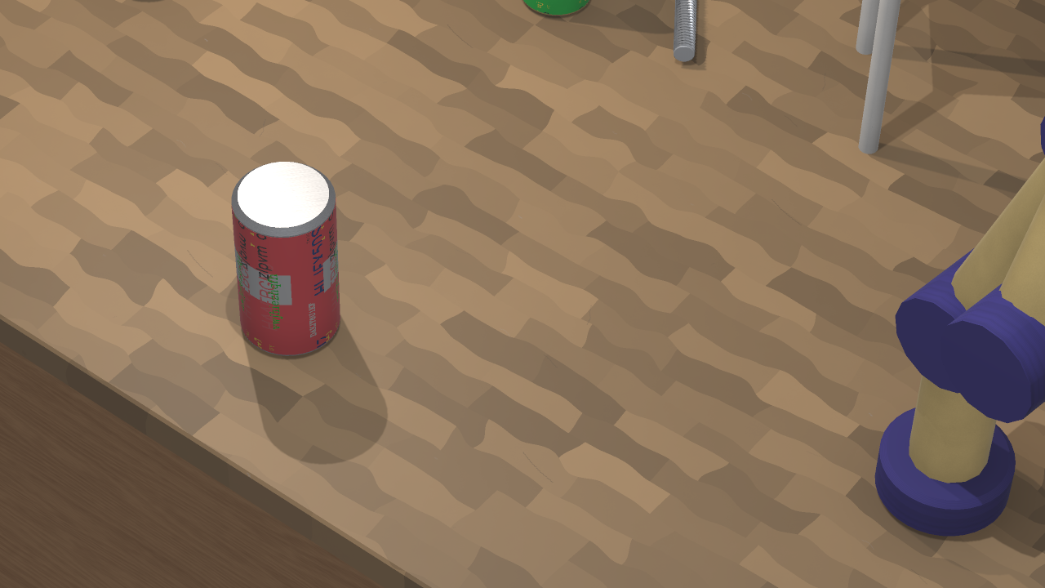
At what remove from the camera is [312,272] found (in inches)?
74.52

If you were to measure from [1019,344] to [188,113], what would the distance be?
0.729 m

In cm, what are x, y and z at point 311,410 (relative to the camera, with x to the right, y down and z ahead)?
(-13.6, 7.5, 191.9)

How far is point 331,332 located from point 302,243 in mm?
101

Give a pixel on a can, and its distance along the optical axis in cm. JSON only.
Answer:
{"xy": [286, 257], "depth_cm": 187.5}

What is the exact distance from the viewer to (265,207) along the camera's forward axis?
187.1cm

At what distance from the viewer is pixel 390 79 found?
212.7 cm

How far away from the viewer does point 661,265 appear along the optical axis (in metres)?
2.011

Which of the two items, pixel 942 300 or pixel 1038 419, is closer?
pixel 942 300

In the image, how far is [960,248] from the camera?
2027 mm

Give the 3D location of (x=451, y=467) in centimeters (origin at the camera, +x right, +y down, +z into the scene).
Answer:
(-4.5, 11.0, 189.0)

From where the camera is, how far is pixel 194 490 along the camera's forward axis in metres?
2.854

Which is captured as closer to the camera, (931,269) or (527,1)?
(931,269)

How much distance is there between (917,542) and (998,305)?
0.943ft

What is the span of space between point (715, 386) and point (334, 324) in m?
0.253

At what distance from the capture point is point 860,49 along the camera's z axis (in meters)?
2.152

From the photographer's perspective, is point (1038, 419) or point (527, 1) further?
point (527, 1)

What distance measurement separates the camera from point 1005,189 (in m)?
2.066
